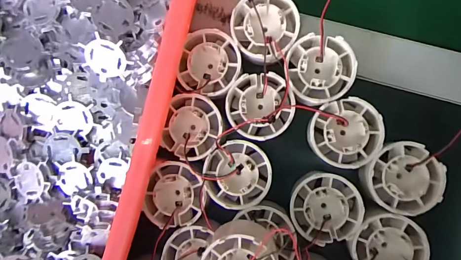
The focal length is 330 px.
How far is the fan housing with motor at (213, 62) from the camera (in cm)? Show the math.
Endpoints: (209, 28), (209, 97)
True span ~ 5.5 cm
Span in pixels = 97 - 28 = 69 px
Distance = focal length * true span / span in pixels = 330 * 5.5 / 69 = 26.3 cm
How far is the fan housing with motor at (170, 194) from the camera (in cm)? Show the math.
Endpoints: (172, 161), (172, 227)
True span ~ 5.2 cm
Span in pixels = 227 - 161 = 66 px
Distance = focal length * true span / span in pixels = 330 * 5.2 / 66 = 26.0 cm
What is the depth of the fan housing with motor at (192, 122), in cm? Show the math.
Endpoints: (191, 93), (191, 161)
True span ~ 5.5 cm
Span in pixels = 161 - 93 = 68 px
Distance = focal length * true span / span in pixels = 330 * 5.5 / 68 = 26.7 cm
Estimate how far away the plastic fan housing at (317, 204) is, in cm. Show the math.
Endpoints: (289, 208), (364, 208)
True span ~ 5.7 cm
Span in pixels = 364 - 289 = 75 px
Distance = focal length * true span / span in pixels = 330 * 5.7 / 75 = 25.1 cm
